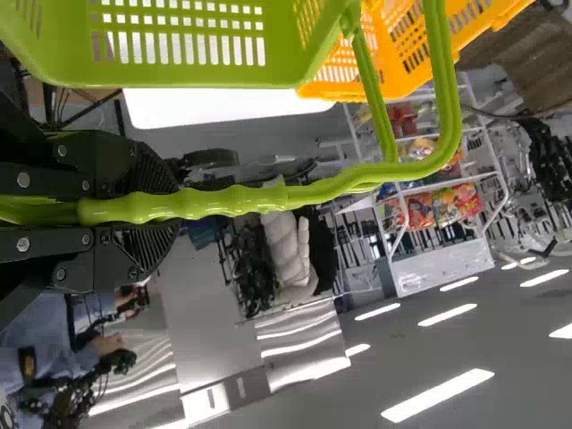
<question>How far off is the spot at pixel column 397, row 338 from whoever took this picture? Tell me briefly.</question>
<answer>Around 19.4 ft.</answer>
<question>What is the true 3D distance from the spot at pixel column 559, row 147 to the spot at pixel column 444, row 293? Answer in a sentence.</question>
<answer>I'd say 16.7 ft.</answer>
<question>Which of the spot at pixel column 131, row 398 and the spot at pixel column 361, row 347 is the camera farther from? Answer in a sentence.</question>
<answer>The farther one is the spot at pixel column 361, row 347.</answer>
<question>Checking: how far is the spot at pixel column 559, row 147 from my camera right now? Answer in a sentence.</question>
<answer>I'd estimate 13.0 ft.</answer>
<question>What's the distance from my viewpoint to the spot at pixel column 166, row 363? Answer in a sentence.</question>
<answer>I'd estimate 12.0 ft.</answer>
